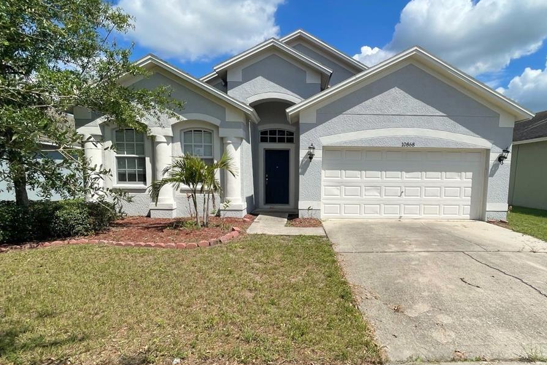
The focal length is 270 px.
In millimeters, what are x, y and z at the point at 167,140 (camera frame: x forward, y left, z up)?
(8818, 3449, 1382)

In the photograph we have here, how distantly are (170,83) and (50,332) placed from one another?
7.42 metres

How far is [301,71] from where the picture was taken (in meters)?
9.90

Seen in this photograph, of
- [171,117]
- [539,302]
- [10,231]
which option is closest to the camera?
[539,302]

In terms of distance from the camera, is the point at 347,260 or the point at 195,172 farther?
the point at 195,172

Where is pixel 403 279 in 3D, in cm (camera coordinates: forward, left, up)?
(435, -215, -161)

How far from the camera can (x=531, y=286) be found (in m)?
4.07

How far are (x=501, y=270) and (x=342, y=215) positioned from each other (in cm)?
455

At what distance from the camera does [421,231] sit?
7.28m

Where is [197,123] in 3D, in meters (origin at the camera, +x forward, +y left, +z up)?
(8.95, 2.50, 1.98)

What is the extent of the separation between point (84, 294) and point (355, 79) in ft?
26.7

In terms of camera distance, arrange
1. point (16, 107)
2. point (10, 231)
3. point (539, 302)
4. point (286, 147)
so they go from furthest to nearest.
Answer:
point (286, 147), point (10, 231), point (16, 107), point (539, 302)

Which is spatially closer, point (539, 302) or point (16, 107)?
point (539, 302)

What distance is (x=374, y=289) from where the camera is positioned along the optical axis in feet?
13.4

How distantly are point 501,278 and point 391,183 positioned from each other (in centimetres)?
458

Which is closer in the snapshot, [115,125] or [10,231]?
[10,231]

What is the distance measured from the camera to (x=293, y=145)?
1061cm

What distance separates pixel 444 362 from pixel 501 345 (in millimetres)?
806

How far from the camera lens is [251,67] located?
1002 centimetres

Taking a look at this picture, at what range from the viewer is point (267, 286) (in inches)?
163

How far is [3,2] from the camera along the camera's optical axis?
446 cm

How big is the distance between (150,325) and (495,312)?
14.3 ft

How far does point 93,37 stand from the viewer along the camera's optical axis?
640 cm
